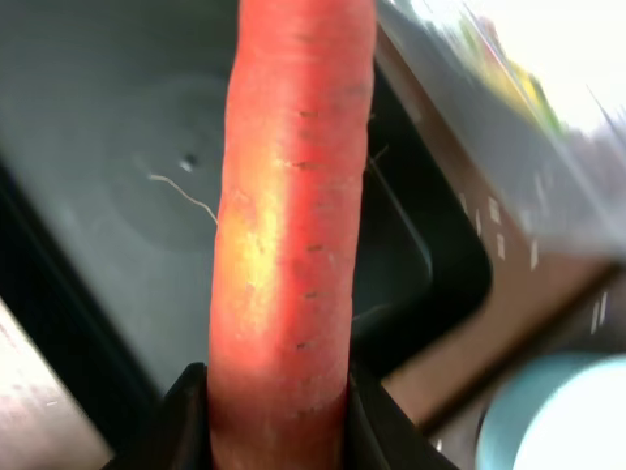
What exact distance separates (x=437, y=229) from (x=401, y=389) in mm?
89

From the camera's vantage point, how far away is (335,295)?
0.080 m

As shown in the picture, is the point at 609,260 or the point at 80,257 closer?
the point at 80,257

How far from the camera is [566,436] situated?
0.670ft

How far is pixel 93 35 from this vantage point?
7.75 inches

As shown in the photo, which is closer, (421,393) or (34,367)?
(34,367)

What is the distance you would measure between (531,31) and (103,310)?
0.847ft

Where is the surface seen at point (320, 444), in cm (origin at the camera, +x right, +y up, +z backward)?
(0.1, -3.8, -7.8)

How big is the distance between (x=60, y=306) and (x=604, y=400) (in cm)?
26.1

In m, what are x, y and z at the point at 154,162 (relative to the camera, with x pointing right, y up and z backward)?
(-0.078, 0.036, -0.203)

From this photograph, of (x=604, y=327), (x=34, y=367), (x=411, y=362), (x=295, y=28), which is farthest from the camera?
(x=604, y=327)

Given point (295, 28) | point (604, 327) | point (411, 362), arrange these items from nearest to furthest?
1. point (295, 28)
2. point (411, 362)
3. point (604, 327)

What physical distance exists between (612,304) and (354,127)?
25.2cm

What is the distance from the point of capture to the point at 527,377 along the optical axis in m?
0.242

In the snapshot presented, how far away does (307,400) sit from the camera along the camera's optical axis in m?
0.077

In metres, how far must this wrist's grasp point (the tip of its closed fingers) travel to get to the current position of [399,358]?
0.150

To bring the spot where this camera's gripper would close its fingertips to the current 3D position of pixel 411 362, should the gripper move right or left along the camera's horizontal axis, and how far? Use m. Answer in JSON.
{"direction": "right", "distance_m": 0.061}

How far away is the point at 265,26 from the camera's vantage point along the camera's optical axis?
7.7cm

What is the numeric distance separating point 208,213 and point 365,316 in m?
0.098

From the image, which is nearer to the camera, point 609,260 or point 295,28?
point 295,28

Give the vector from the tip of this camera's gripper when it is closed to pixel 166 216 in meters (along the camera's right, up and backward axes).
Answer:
(-0.064, 0.043, -0.109)

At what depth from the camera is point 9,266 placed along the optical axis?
0.189m

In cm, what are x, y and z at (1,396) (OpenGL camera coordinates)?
(-14.9, -7.7, -19.0)

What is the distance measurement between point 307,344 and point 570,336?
0.768 ft

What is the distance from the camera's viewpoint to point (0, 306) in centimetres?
18.9

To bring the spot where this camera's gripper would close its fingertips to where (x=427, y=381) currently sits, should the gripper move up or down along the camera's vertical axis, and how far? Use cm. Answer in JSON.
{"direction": "down", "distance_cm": 4.6}

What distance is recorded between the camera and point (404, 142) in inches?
9.11
